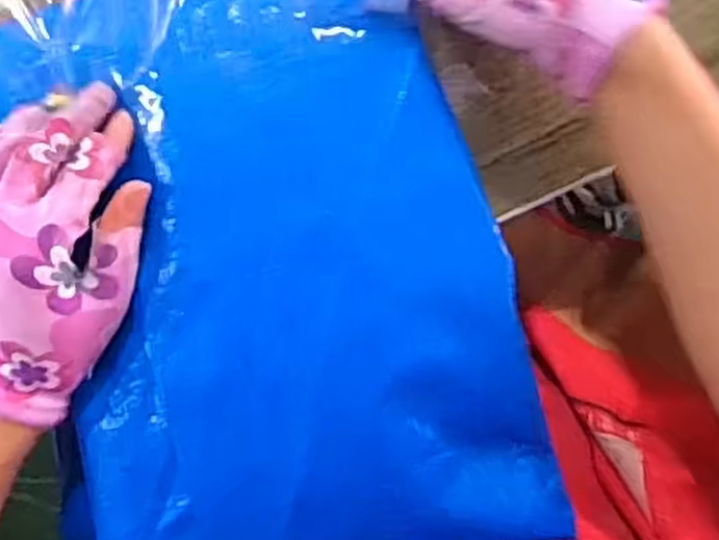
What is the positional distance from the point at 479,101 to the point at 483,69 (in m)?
0.018

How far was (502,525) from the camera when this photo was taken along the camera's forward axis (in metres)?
0.395

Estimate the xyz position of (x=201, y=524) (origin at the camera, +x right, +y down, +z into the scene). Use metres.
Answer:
(-0.075, 0.118, 0.391)

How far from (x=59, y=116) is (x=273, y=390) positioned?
6.22 inches

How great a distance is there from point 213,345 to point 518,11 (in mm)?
198

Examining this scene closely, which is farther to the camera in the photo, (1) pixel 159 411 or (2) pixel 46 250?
(1) pixel 159 411

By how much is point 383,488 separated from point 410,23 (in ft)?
0.685

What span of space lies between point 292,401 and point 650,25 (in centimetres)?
22.3

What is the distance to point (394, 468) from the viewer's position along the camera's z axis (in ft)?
1.246

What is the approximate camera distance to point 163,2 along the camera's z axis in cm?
37.9

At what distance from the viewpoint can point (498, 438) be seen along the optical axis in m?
0.391

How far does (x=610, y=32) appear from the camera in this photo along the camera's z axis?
1.188 ft

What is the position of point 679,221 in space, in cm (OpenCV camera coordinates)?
(14.0, -2.3, 39.6)

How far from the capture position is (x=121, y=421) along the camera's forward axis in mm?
396

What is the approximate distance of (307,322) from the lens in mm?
373

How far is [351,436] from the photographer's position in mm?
377

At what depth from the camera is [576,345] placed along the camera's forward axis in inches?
21.53

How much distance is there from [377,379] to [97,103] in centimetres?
17.8

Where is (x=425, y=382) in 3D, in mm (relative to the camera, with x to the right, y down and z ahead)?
(26, 48, 375)
